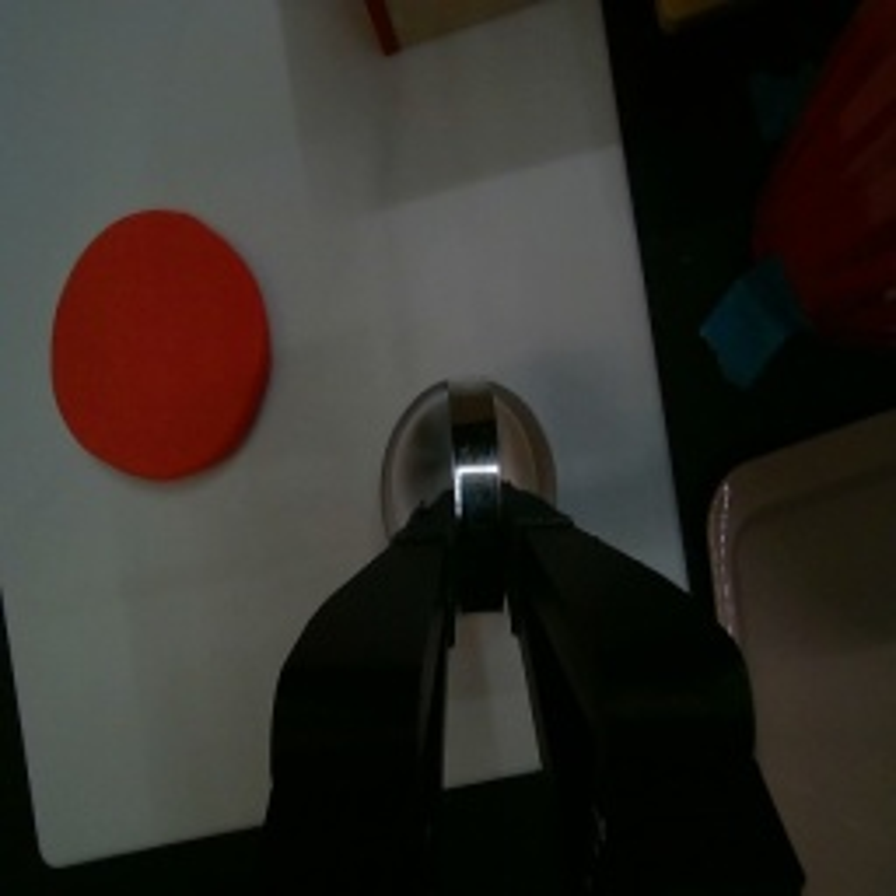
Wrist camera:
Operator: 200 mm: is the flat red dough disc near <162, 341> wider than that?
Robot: Nope
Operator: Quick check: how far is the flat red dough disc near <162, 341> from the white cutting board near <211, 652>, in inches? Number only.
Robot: 3.6
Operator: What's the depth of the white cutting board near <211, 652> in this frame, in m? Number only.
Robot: 0.213
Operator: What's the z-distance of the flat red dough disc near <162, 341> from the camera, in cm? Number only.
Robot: 20.8
